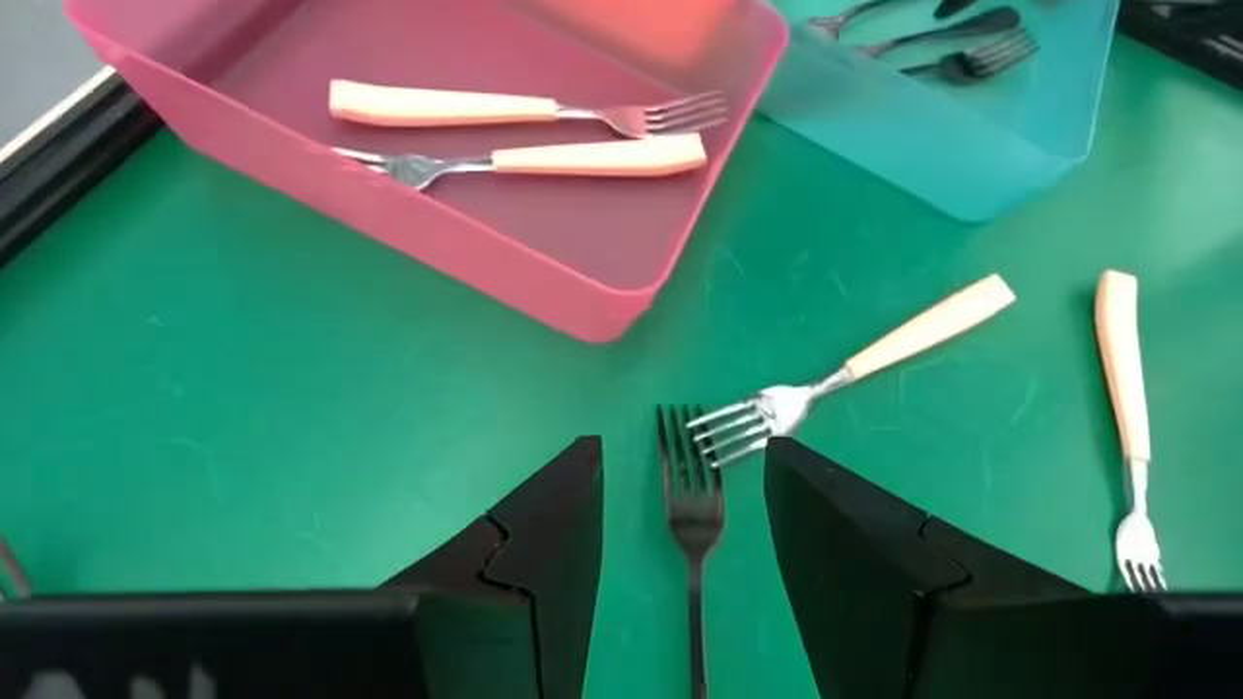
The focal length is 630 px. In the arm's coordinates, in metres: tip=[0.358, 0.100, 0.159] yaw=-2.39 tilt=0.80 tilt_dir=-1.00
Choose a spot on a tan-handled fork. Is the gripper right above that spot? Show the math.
Tan-handled fork: pixel (874, 360)
Spot straight below the gripper: (582, 569)
Offset right in the image ≈ 0.142 m
Offset up in the image ≈ 0.102 m
Image right, in the arm's axes = (cos(yaw), sin(yaw)) = (cos(-2.39), sin(-2.39)) = (-0.731, -0.683)
Image up, in the arm's axes = (-sin(yaw), cos(yaw)) = (0.683, -0.731)
Move = offset right × image right + offset up × image up = 0.142 × (-0.731, -0.683) + 0.102 × (0.683, -0.731) = (-0.034, -0.172) m
Goal = tip + move = (0.358, 0.100) + (-0.034, -0.172) = (0.324, -0.072) m
Distance to move = √((-0.034)² + (-0.172)²) = 0.175 m
Lined up (within 0.02 m)? 0.175 ≥ 0.02, so no
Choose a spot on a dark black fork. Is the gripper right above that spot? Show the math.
Dark black fork: pixel (694, 523)
Spot straight below the gripper: (582, 569)
Offset right in the image ≈ 0.044 m
Offset up in the image ≈ 0.018 m
Image right, in the arm's axes = (cos(yaw), sin(yaw)) = (cos(-2.39), sin(-2.39)) = (-0.731, -0.683)
Image up, in the arm's axes = (-sin(yaw), cos(yaw)) = (0.683, -0.731)
Move = offset right × image right + offset up × image up = 0.044 × (-0.731, -0.683) + 0.018 × (0.683, -0.731) = (-0.020, -0.043) m
Goal = tip + move = (0.358, 0.100) + (-0.020, -0.043) = (0.338, 0.057) m
Distance to move = √((-0.020)² + (-0.043)²) = 0.047 m
Lined up (within 0.02 m)? 0.047 ≥ 0.02, so no
